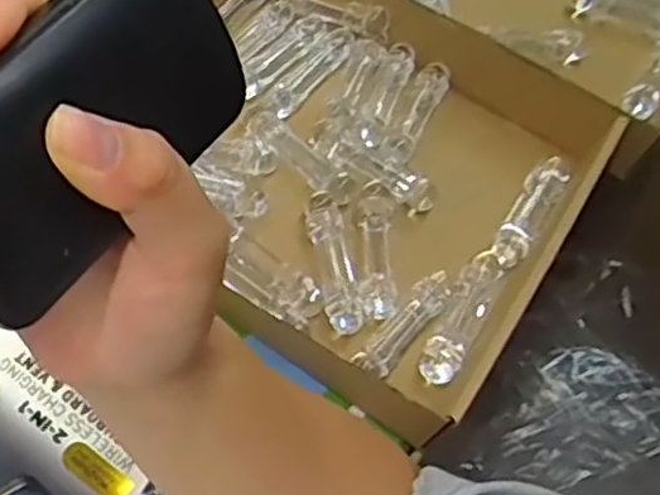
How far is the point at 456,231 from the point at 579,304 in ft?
1.322

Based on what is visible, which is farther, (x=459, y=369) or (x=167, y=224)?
(x=459, y=369)

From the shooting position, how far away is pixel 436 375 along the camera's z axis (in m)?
0.520

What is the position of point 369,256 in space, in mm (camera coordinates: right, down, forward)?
(23, 5, 562)

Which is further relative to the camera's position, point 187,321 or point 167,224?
point 187,321

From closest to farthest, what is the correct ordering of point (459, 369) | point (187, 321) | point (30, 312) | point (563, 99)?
point (30, 312)
point (187, 321)
point (459, 369)
point (563, 99)

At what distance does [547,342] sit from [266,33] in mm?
493

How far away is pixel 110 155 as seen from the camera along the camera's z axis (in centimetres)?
17.5

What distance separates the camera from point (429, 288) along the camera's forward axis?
20.94 inches

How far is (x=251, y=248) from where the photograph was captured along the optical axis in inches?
20.41

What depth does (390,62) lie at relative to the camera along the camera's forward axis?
2.061ft

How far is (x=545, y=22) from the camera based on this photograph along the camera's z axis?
74.7 cm

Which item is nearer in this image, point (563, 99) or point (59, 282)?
point (59, 282)

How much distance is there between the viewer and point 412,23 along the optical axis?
0.623 m

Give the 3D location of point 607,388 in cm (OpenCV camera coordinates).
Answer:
(26.2, 13.5, 88.4)

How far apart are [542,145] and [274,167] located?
193 millimetres

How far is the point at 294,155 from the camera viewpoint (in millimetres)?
576

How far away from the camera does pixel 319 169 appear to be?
0.572 m

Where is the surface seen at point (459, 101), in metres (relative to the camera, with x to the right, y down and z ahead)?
(0.092, -0.109, 0.637)

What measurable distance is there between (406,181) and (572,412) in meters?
0.418

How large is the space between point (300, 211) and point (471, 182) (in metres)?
0.146

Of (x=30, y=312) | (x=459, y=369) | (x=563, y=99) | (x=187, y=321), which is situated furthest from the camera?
(x=563, y=99)

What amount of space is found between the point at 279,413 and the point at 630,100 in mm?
465
